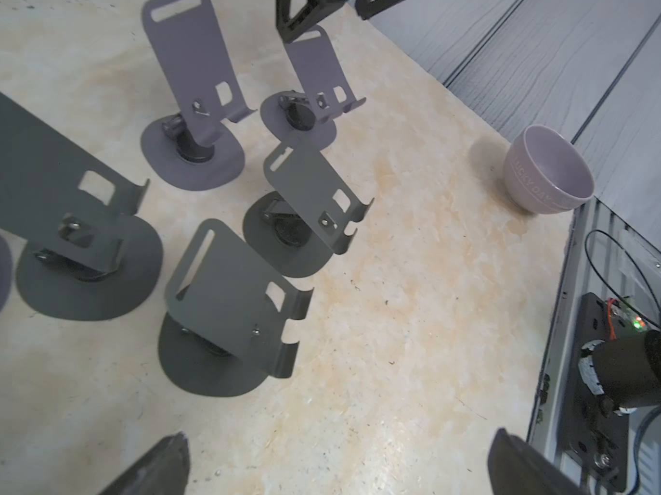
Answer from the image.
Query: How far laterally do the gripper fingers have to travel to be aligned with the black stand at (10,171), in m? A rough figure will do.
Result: left 0.15 meters
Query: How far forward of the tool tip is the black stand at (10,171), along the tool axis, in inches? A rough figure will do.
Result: around 4 inches
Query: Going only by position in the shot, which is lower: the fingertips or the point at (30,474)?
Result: the point at (30,474)
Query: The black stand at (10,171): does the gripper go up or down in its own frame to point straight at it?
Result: up
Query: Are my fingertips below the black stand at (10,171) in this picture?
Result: yes
